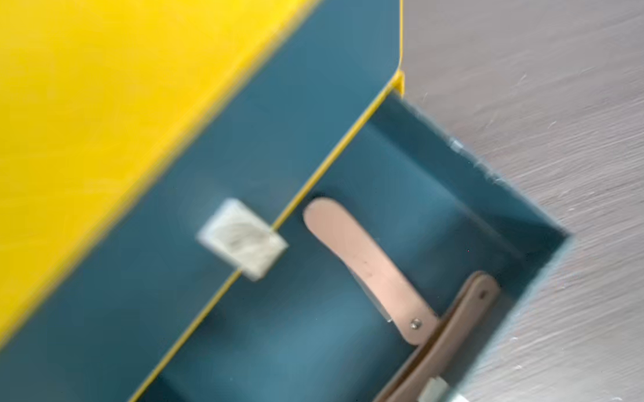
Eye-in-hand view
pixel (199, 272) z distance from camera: 14.5 cm
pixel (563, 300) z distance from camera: 27.2 cm
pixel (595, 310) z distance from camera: 26.5 cm
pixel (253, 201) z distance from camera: 14.6 cm
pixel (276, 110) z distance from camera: 12.7 cm
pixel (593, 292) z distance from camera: 26.9 cm
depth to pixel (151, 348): 14.9 cm
